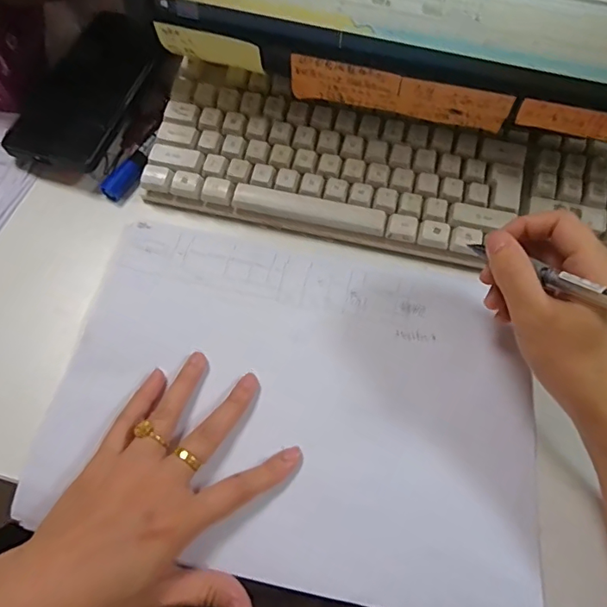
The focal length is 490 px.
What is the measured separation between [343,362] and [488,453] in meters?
0.107

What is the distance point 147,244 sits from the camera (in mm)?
362

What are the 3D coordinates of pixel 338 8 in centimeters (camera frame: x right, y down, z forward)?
(2.2, -18.6, 30.4)

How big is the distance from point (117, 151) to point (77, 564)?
0.991ft

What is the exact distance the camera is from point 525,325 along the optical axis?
261mm

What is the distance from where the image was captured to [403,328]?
0.342 meters

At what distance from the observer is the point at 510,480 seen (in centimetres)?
29.4

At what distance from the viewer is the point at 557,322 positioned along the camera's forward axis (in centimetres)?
25.2

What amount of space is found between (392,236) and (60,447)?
0.255 meters

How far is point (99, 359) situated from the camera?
0.323 m

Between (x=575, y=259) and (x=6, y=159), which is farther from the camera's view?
(x=6, y=159)

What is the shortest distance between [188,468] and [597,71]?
1.126ft

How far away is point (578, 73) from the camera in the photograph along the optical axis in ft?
0.969

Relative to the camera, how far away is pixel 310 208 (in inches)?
14.45

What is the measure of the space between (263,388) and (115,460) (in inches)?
3.75

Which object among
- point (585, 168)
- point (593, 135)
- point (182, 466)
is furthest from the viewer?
point (585, 168)

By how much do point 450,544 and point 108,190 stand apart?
13.52 inches

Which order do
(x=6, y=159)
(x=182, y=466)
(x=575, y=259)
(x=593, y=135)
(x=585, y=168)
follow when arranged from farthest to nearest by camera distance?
(x=6, y=159) > (x=585, y=168) > (x=593, y=135) > (x=182, y=466) > (x=575, y=259)

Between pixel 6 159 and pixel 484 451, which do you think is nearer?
pixel 484 451

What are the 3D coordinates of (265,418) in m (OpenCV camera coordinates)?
(-0.024, 0.074, 0.324)

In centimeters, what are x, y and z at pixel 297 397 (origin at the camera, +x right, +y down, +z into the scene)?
(-0.4, 6.2, 32.9)

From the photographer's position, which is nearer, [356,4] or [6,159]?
[356,4]

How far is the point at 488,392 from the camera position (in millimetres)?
314
